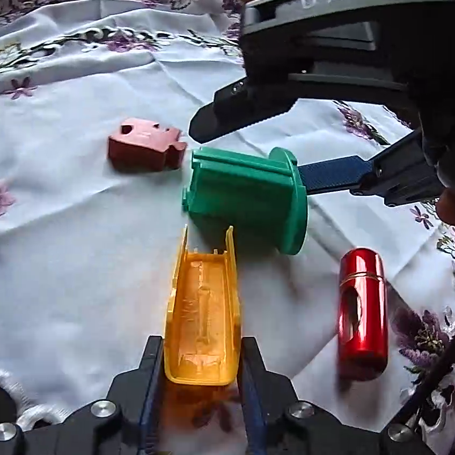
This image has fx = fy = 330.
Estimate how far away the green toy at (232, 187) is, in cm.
16.5
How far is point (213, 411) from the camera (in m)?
0.12
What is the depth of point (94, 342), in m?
0.12
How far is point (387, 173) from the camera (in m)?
0.15
